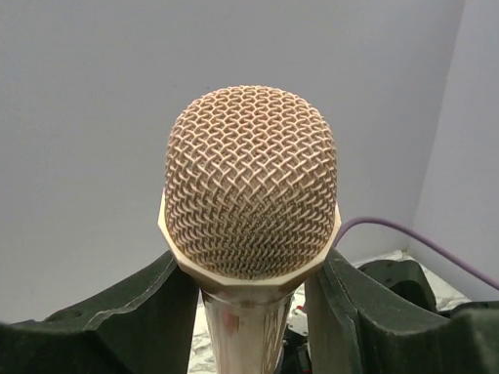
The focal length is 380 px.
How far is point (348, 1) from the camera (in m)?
0.76
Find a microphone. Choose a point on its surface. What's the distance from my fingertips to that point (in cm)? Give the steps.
Where the fingertips would meet: pixel (256, 245), depth ≈ 14.9 cm
Microphone: pixel (249, 217), depth ≈ 8.8 cm
Ahead = object depth - fingertip depth = 8.8 - 14.9 = -6.1 cm
Right of the fingertips ≈ 0.1 cm
Down from the fingertips ≈ -1.4 cm
Straight-line distance = sqrt(ahead^2 + right^2 + down^2) = sqrt((-6.1)^2 + 0.1^2 + (-1.4)^2) = 6.3 cm
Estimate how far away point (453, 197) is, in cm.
100.5
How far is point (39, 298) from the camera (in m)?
0.72
